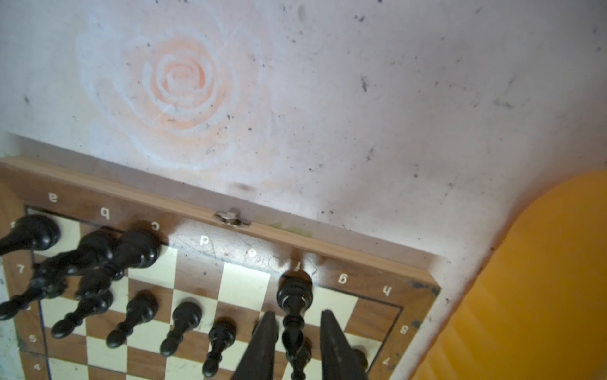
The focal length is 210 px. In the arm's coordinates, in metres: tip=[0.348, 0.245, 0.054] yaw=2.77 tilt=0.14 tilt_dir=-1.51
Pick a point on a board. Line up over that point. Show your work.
Board: at (250, 253)
Going straight down, the gripper lands at: (295, 317)
Error right in the picture ~ -0.025 m
Error up in the picture ~ 0.016 m
Picture right, in the arm's axes = (cos(yaw), sin(yaw)) = (cos(2.77), sin(2.77)) = (-0.932, 0.363)
Picture up, in the arm's axes = (-sin(yaw), cos(yaw)) = (-0.363, -0.932)
Move = error right * picture right + error up * picture up = -0.025 * (-0.932, 0.363) + 0.016 * (-0.363, -0.932) = (0.017, -0.024) m
Goal = tip + move = (0.348, 0.245) + (0.017, -0.024) = (0.365, 0.221) m
Length of the move = sqrt(0.017**2 + (-0.024)**2) = 0.029 m
Lined up already (within 0.02 m)? 0.029 >= 0.02, so no
